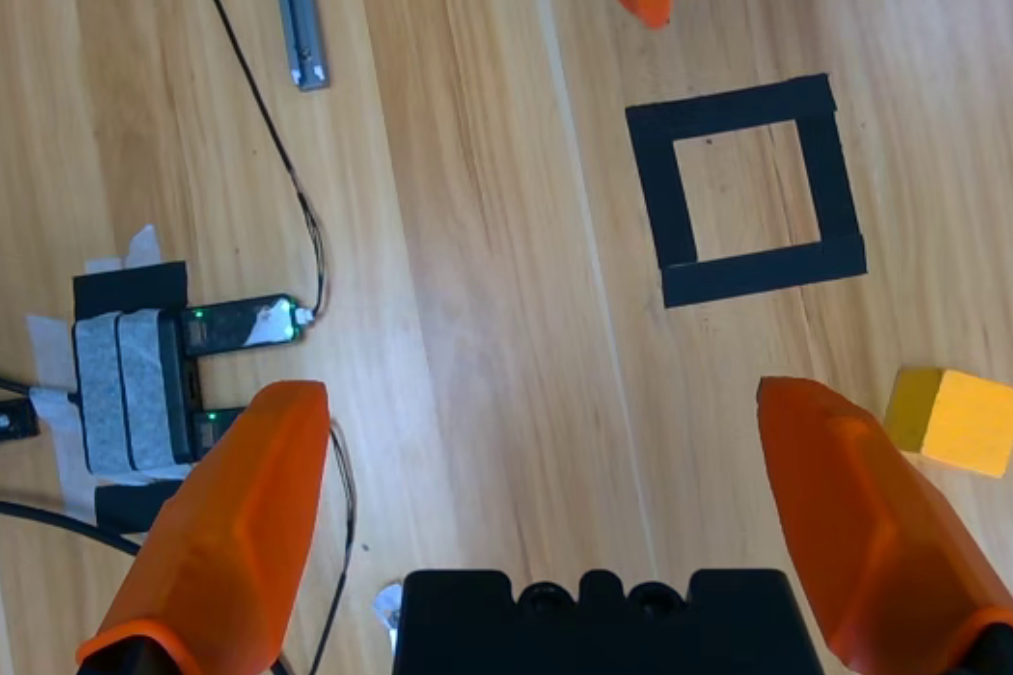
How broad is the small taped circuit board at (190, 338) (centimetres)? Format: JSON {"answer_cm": 2.3}
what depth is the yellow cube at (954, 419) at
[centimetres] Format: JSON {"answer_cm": 33.1}
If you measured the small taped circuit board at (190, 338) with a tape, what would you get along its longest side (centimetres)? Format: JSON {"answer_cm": 6.3}
